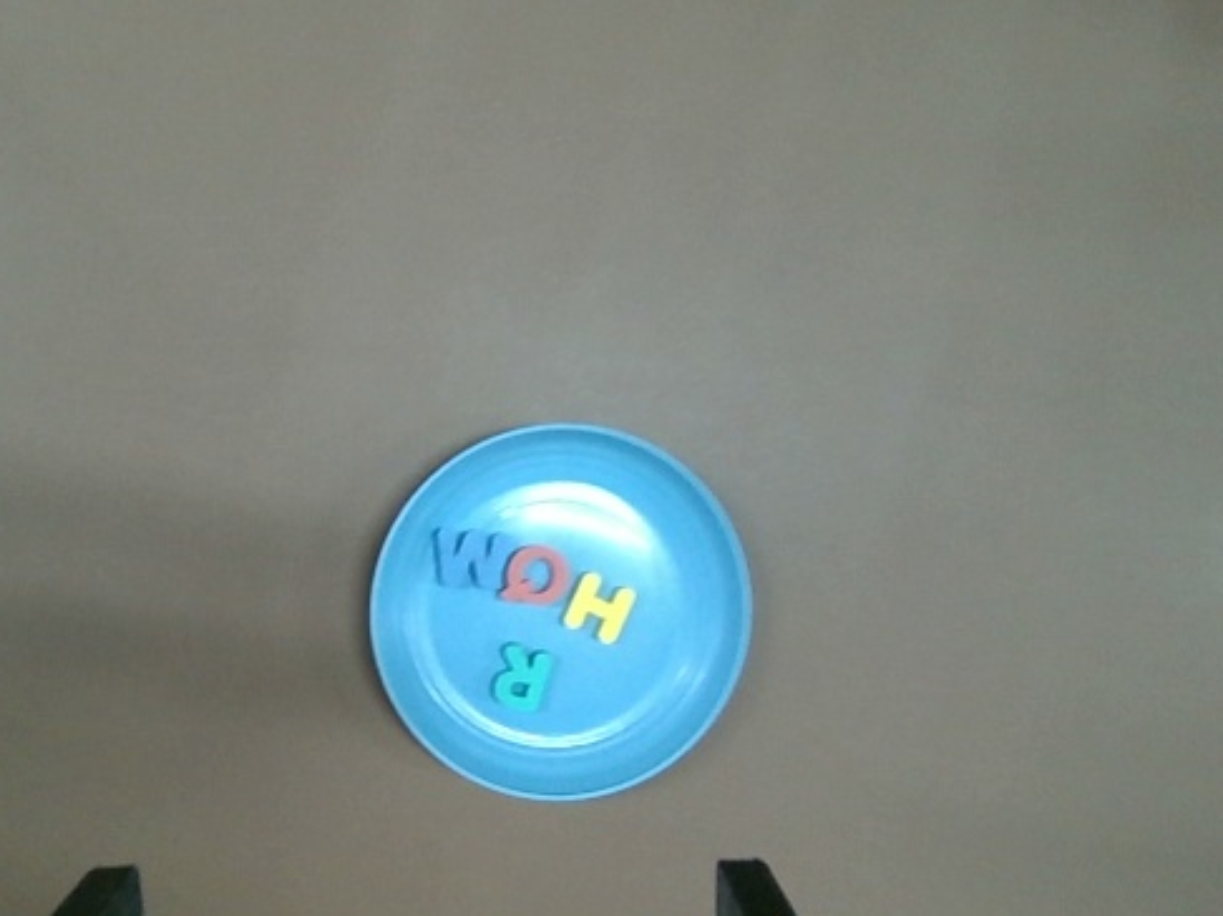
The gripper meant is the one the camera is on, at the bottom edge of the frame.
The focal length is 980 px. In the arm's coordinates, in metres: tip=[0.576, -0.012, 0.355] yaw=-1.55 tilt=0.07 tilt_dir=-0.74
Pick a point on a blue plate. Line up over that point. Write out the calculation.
Blue plate: pixel (559, 615)
Spot straight below the gripper: (437, 591)
Gap right in the image ≈ 0.065 m
Gap up in the image ≈ -0.014 m
Image right, in the arm's axes = (cos(yaw), sin(yaw)) = (cos(-1.55), sin(-1.55)) = (0.021, -1.000)
Image up, in the arm's axes = (-sin(yaw), cos(yaw)) = (1.000, 0.021)
Move = gap right · image right + gap up · image up = 0.065 · (0.021, -1.000) + (-0.014) · (1.000, 0.021) = (-0.013, -0.065) m
Goal = tip + move = (0.576, -0.012) + (-0.013, -0.065) = (0.563, -0.077) m
Distance to move = √((-0.013)² + (-0.065)²) = 0.066 m
Lined up already (within 0.02 m)? 0.066 ≥ 0.02, so no
